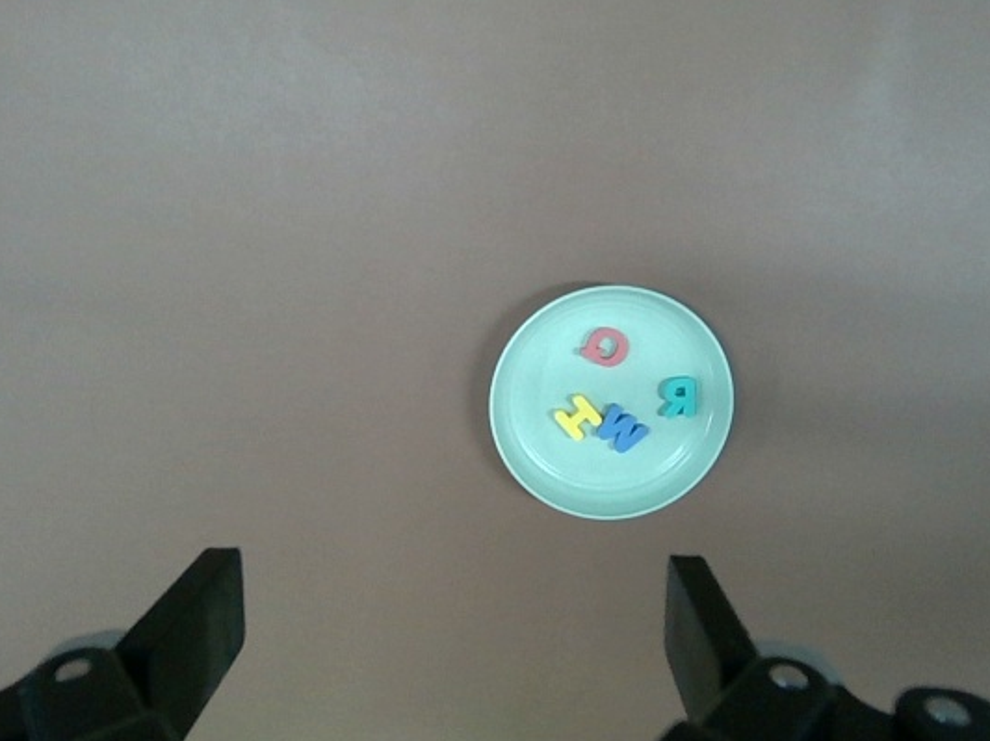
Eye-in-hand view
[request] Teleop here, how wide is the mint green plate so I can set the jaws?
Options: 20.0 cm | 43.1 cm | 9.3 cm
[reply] 20.0 cm
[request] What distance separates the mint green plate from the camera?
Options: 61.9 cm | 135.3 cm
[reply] 61.9 cm
